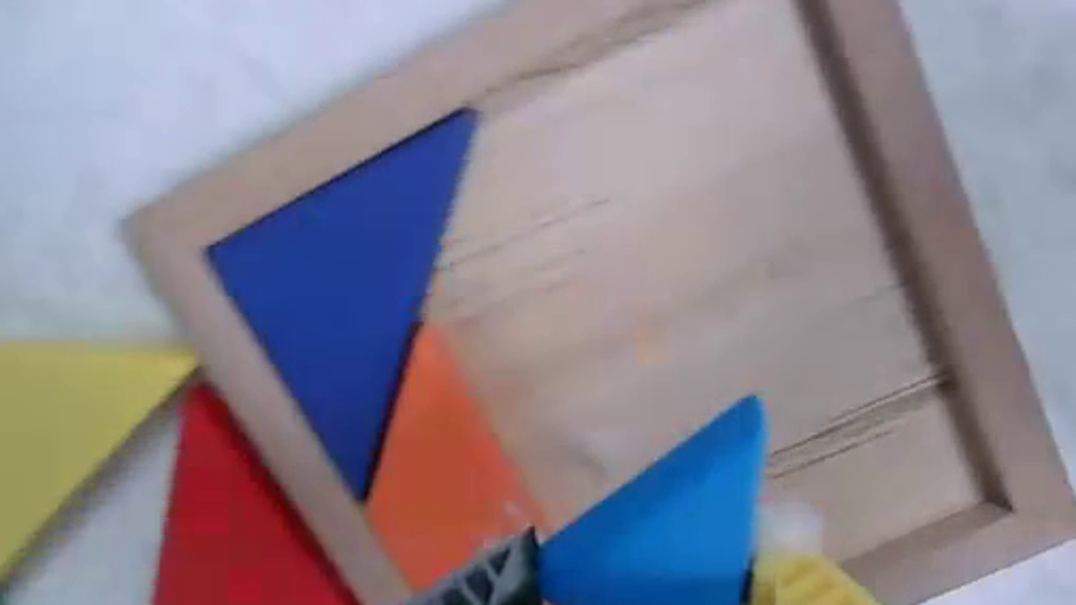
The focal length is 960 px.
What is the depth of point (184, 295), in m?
0.16
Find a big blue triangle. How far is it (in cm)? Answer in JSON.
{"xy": [350, 280], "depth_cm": 16.2}
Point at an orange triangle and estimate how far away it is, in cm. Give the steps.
Position in the image: (444, 486)
Endpoints: (373, 484), (489, 420)
Apparent span = sqrt((489 - 373)**2 + (484 - 420)**2) = 132 px
True span ~ 2.4 cm
Distance = focal length * true span / apparent span = 960 * 2.4 / 132 = 17.5 cm
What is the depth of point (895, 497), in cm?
17.6
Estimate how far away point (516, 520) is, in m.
0.17
